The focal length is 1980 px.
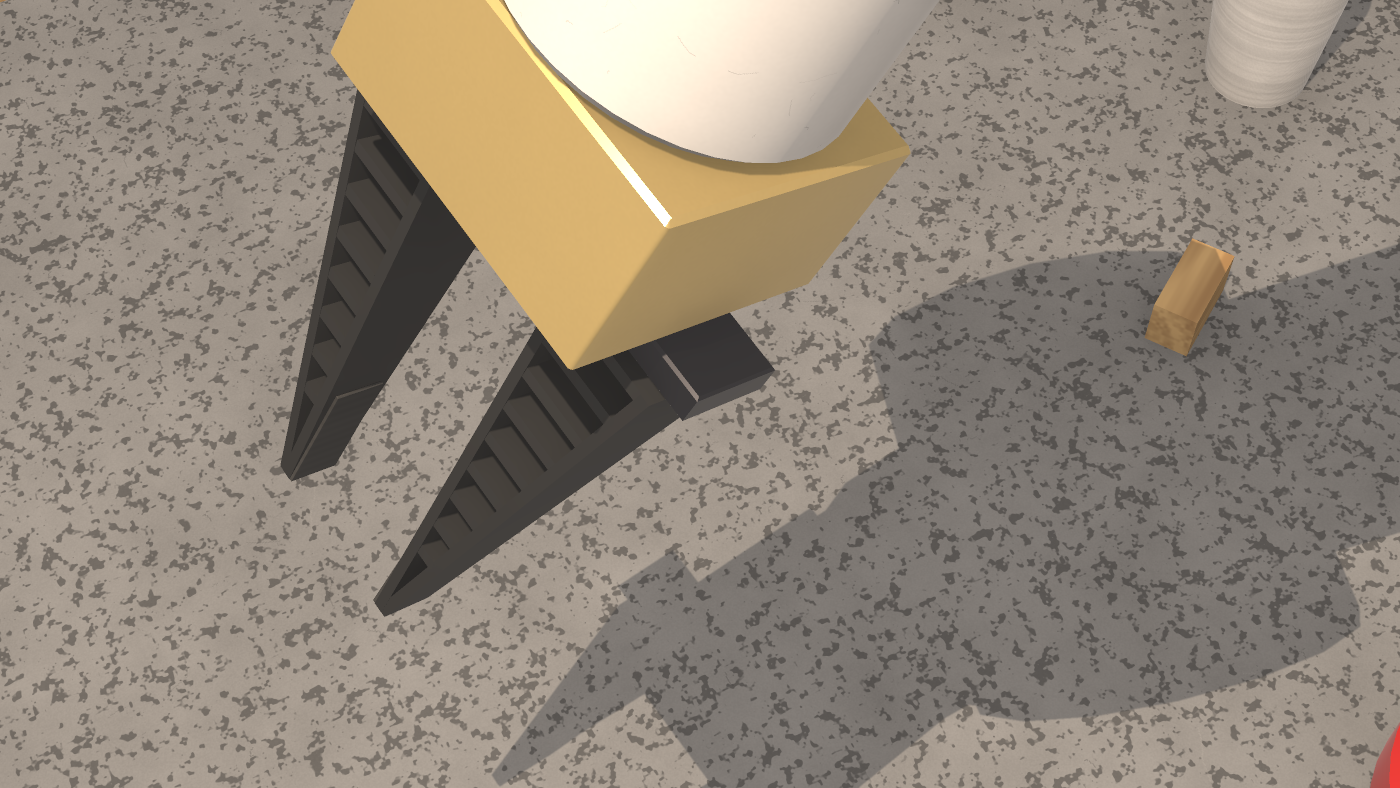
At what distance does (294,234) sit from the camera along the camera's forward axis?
87.2cm

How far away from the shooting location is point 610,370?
1.010 feet

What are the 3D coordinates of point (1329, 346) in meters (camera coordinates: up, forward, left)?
(0.020, 0.830, -0.264)

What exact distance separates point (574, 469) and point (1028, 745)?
0.45 metres

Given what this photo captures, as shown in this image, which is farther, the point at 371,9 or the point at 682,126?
the point at 371,9

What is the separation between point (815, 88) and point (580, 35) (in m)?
0.03

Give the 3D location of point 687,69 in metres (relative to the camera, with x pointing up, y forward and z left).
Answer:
(0.043, 0.265, 0.002)

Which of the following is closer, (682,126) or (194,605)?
(682,126)

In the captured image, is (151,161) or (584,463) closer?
(584,463)

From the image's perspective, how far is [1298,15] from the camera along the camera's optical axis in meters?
0.85

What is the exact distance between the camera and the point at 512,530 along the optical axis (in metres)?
0.36

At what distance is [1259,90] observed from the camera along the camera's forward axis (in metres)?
0.89

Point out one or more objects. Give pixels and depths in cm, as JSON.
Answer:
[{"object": "block", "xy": [1189, 297], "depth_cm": 81.6}]

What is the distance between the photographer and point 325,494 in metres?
0.80

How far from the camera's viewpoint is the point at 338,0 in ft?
3.12

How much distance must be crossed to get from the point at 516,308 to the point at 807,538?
16.6cm

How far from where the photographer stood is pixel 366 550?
0.78 m

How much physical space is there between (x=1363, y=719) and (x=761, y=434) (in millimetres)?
256
